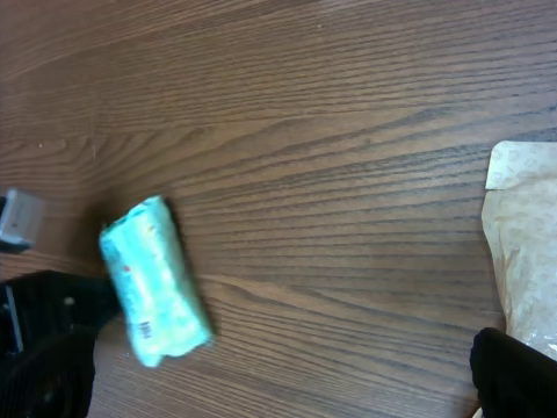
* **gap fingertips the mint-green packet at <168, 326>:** 0.236 metres
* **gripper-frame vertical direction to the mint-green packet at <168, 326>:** down
